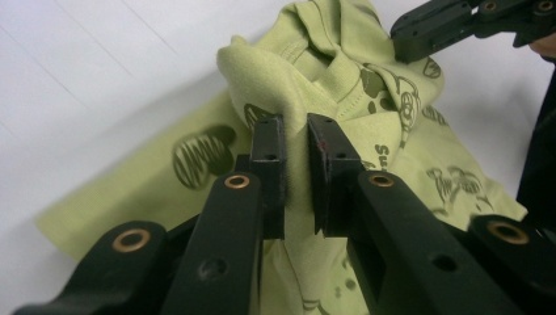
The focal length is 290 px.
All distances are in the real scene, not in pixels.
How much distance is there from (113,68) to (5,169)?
0.230ft

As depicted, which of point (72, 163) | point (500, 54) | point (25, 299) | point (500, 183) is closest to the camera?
point (25, 299)

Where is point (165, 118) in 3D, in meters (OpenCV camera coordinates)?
(-0.063, -0.022, 0.160)

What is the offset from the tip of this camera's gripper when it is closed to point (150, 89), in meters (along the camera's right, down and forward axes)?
(-0.078, -0.034, 0.054)

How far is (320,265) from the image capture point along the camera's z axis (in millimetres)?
103

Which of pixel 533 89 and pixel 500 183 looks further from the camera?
pixel 533 89

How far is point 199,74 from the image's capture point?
0.582ft

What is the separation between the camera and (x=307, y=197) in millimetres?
101

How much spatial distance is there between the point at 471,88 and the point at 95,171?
33.3 cm

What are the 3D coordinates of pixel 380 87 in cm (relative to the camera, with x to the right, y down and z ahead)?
(5.1, -3.5, 14.2)

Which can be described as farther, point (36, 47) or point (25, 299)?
point (36, 47)

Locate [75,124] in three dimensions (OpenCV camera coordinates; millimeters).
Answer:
(-102, -17, 141)

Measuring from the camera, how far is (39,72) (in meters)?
0.143

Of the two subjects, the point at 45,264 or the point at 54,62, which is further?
the point at 54,62

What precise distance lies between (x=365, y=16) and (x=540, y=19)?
0.276 ft

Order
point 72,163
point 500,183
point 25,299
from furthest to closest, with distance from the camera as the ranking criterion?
point 500,183
point 72,163
point 25,299

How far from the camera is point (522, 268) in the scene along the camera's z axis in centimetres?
5.2

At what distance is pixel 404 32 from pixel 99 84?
17.5 centimetres

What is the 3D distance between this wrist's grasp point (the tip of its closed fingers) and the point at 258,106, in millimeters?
20

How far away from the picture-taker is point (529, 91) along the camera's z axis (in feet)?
1.091

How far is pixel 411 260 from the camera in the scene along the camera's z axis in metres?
0.052

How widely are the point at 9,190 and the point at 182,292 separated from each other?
0.126 meters

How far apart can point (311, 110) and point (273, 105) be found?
0.067ft

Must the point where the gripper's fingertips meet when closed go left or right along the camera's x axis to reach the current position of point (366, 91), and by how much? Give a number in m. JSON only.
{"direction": "right", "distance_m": 0.038}

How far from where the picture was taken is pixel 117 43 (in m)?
0.163

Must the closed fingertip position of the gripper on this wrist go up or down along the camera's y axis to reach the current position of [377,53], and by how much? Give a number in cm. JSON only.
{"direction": "up", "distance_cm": 5.7}

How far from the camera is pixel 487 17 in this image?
14.9 cm
